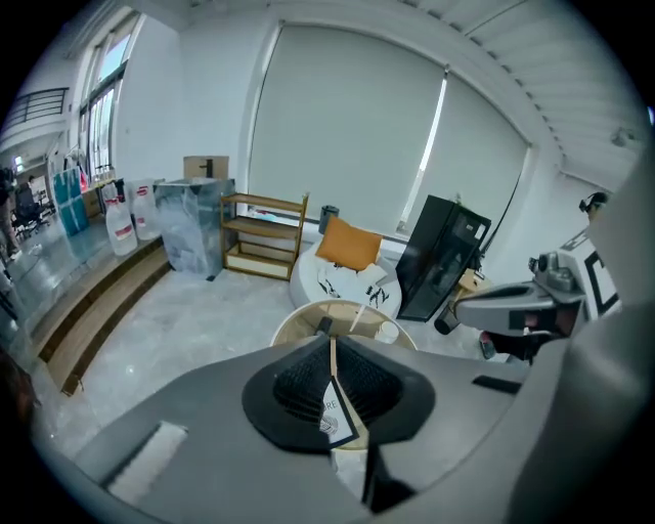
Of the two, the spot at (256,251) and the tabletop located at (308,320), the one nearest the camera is the tabletop located at (308,320).
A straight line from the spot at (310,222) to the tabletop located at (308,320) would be one hundred twenty-seven centimetres long.
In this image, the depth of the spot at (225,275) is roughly one hundred twenty-nine centimetres.
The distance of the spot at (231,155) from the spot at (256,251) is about ninety-eight centimetres.
